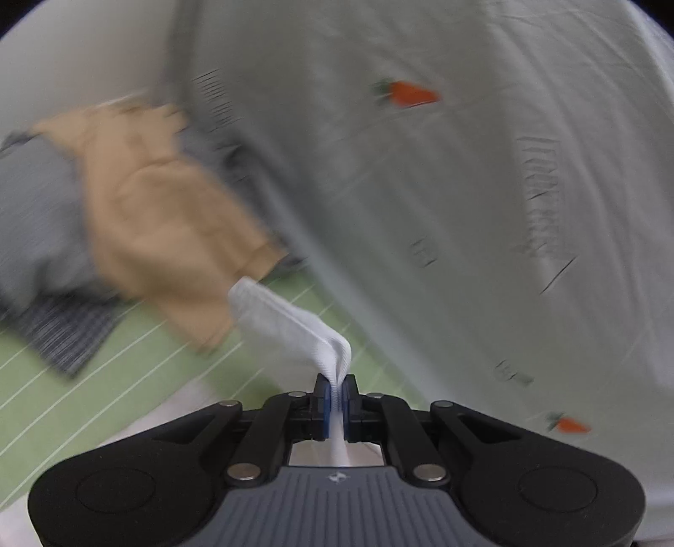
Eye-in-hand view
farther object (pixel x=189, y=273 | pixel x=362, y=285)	Pixel x=362, y=285.
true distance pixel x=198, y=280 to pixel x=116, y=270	0.091 m.
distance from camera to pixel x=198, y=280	0.317 m.
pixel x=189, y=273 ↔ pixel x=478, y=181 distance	0.308 m.
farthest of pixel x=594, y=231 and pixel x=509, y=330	Pixel x=509, y=330.
